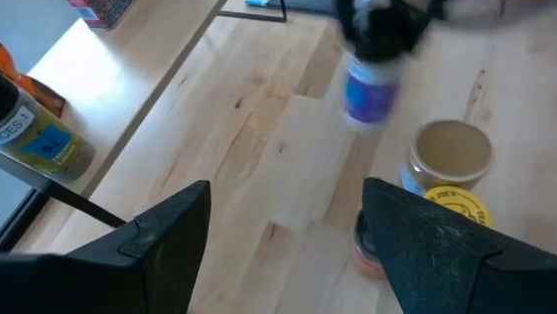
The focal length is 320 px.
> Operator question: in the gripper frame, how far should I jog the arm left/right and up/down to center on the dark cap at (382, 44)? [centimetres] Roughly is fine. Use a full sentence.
To center the dark cap at (382, 44) on the tool axis, the gripper moves 8 centimetres right and 4 centimetres up.
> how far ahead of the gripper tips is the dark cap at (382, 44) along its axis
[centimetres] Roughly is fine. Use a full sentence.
In the pointing direction, the distance still to close between the jaws and the dark cap at (382, 44) is 13 centimetres.
